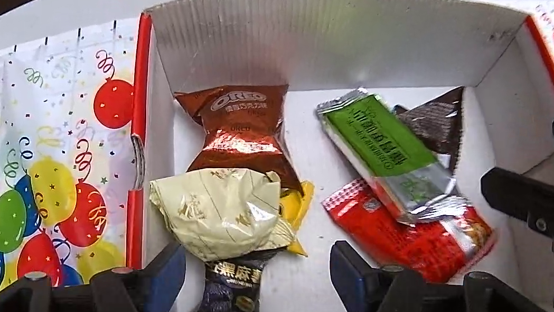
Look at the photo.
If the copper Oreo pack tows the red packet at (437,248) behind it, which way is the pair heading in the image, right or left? left
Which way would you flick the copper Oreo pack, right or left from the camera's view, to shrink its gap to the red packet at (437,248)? right
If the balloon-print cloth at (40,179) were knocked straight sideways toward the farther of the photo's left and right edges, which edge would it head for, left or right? right
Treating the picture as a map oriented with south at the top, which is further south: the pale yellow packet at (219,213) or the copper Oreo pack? the copper Oreo pack
